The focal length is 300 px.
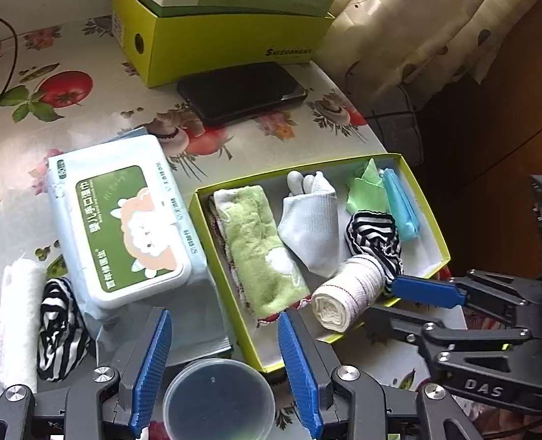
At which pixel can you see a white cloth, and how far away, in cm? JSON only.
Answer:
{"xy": [15, 317], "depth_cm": 14.5}

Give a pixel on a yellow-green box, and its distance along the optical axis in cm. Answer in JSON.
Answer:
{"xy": [224, 32], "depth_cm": 29.5}

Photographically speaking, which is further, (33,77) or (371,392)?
(33,77)

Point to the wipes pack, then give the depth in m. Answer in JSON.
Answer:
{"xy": [124, 224], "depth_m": 0.170}

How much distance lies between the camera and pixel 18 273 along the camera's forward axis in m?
0.157

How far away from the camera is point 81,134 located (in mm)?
252

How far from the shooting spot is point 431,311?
0.337 metres

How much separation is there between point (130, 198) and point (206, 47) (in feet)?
0.738

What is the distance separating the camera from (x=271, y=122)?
0.354m

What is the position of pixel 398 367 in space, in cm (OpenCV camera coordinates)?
(14.9, 15.8, 28.7)

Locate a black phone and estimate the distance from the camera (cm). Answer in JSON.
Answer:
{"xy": [242, 91], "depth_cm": 34.4}

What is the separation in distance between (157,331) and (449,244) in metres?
1.141

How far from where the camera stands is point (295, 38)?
0.374 meters

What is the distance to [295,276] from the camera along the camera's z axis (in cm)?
23.9

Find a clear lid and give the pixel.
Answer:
(219,411)

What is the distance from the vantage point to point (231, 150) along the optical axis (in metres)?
0.311

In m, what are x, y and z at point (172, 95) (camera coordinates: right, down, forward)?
(-0.109, -0.146, 0.315)

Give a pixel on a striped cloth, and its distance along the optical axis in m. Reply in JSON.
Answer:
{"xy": [60, 332], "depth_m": 0.153}

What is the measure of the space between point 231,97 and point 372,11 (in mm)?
283

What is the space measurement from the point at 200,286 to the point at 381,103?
0.713 metres

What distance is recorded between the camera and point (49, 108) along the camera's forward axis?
0.248 m

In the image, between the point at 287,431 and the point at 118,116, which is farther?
the point at 118,116

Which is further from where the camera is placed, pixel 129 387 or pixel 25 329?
pixel 25 329
